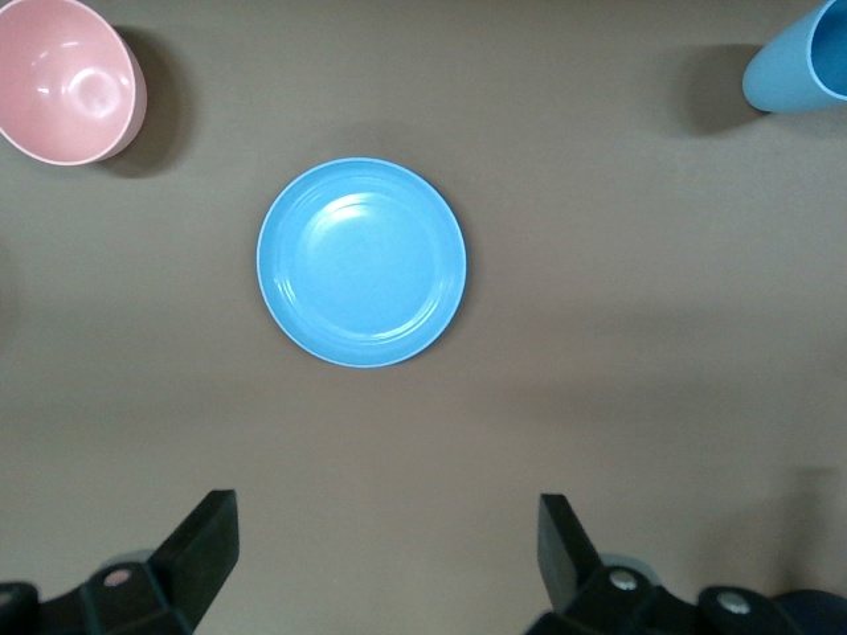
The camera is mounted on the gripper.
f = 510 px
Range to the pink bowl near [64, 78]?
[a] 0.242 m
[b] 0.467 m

[b] 0.467 m

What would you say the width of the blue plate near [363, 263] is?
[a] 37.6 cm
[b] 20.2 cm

[b] 20.2 cm

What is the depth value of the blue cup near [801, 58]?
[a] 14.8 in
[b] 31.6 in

[a] 14.8 in

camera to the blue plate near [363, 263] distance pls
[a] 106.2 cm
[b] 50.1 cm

[b] 50.1 cm

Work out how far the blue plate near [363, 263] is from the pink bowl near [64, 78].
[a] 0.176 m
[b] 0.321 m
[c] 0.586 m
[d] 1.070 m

[b] 0.321 m

